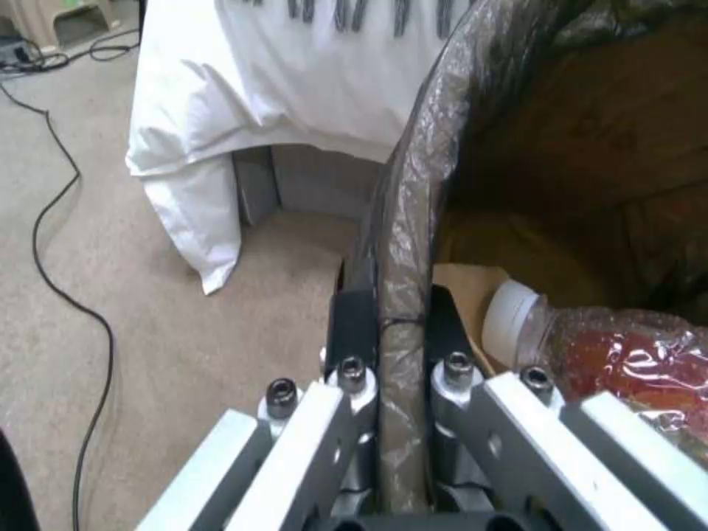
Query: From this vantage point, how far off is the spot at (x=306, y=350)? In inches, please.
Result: 26.7 in
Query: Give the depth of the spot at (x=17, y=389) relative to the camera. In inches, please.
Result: 24.6 in
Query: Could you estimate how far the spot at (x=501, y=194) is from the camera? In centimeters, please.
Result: 24.9 cm
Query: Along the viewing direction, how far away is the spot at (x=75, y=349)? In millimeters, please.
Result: 671 mm
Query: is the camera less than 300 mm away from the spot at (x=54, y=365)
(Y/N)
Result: N
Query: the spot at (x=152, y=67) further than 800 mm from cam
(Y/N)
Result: N
